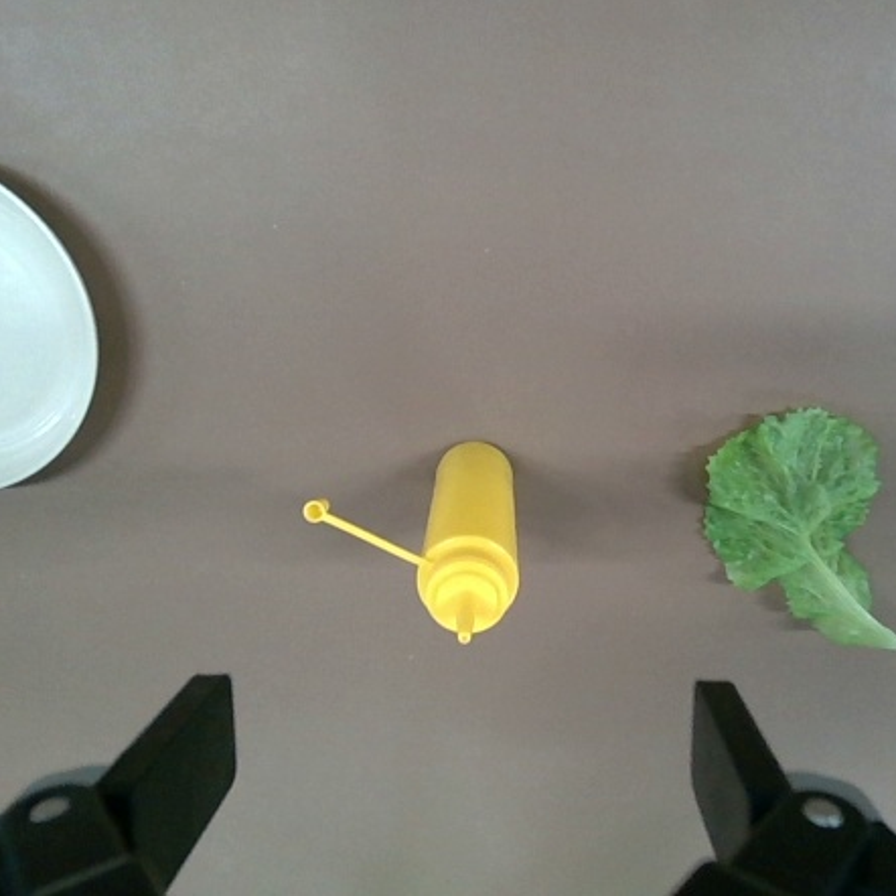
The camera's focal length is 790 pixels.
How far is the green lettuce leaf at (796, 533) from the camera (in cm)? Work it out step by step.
Physical size ≈ 13.4 cm
Edge pixels: (782, 416), (807, 619)
Apparent size = sqrt((807 - 782)^2 + (619 - 416)^2) = 205 px
Distance from the camera = focal length * physical size / apparent size = 790 * 13.4 / 205 = 51.6 cm
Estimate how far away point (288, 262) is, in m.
0.45
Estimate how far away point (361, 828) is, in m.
0.57
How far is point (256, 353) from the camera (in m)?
0.47
